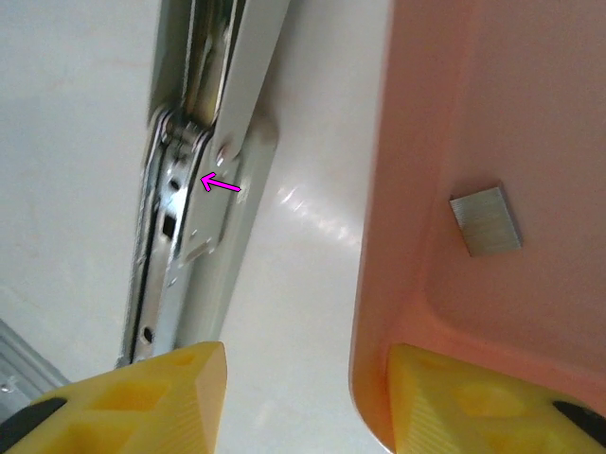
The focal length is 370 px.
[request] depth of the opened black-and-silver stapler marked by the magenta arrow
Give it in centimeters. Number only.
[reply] 10.2
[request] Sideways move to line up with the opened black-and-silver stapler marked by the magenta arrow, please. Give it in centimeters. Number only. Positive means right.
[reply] -2.8
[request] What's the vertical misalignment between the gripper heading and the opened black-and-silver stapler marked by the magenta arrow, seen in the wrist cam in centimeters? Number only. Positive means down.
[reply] -3.8
